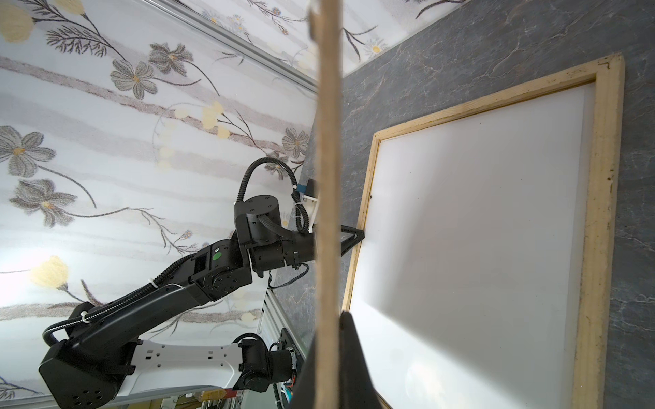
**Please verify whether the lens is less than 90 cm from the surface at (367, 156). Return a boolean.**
True

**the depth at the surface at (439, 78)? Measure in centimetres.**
About 40.2 cm

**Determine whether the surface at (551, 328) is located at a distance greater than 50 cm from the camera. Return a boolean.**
False

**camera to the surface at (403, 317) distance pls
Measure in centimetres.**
About 35.9 cm

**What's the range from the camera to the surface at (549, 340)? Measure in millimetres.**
About 221 mm

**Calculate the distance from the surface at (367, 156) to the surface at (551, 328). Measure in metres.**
About 0.392 m

